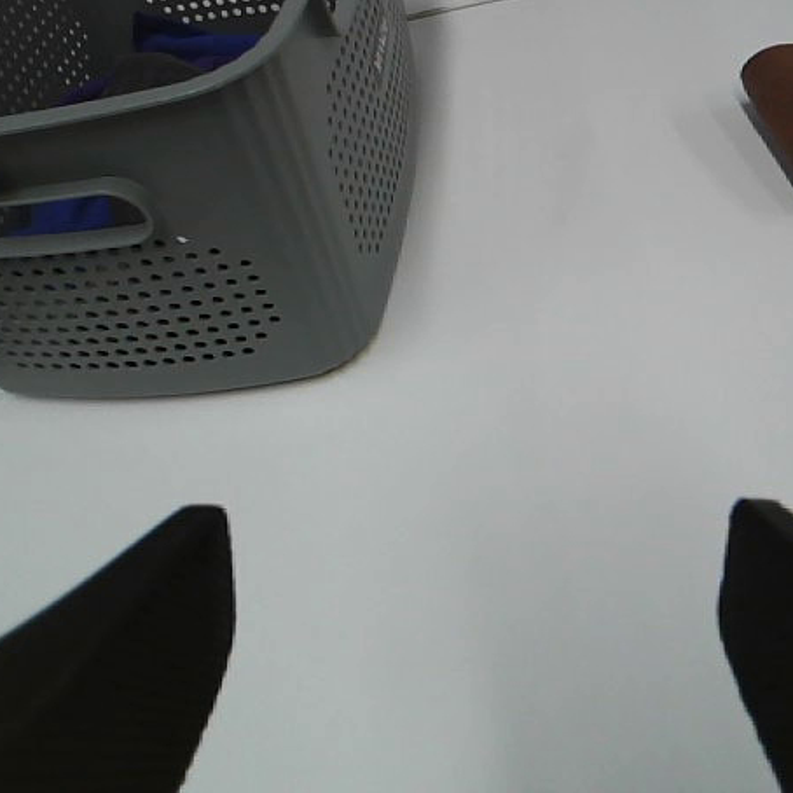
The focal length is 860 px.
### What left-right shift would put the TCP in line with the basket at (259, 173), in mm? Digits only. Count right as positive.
-86

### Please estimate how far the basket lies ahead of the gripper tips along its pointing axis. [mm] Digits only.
257

